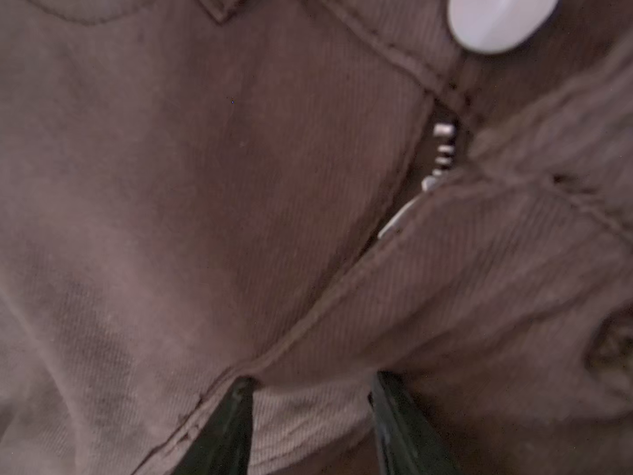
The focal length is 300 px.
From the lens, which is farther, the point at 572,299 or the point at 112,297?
the point at 112,297

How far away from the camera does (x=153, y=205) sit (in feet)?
0.303

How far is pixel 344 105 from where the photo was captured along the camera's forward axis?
77 millimetres

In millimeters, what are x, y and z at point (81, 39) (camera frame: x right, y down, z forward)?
(-70, -55, 85)

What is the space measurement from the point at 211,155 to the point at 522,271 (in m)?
0.087

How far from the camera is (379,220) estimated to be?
0.266 feet

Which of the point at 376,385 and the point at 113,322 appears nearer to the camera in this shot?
the point at 376,385

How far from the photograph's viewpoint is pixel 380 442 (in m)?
0.077

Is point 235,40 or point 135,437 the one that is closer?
point 235,40

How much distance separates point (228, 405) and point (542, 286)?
80 mm

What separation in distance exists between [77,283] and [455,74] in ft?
0.439

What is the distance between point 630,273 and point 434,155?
4.5cm

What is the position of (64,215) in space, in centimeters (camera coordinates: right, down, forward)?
(-8.5, -0.7, 9.8)

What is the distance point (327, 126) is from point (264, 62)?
23 mm

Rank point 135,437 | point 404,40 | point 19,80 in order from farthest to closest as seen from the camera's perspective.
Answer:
point 135,437 → point 19,80 → point 404,40

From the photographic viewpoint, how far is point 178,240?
9.4 cm

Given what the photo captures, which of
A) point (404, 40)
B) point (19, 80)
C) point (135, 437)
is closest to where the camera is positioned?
point (404, 40)

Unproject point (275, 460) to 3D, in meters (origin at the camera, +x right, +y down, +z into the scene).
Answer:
(-0.014, 0.069, 0.099)

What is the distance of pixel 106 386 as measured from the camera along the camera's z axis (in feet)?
0.373

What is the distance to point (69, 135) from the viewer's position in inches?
3.58

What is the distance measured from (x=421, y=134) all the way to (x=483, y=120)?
0.013 meters

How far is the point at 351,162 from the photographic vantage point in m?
0.080

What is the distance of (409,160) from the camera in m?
0.075
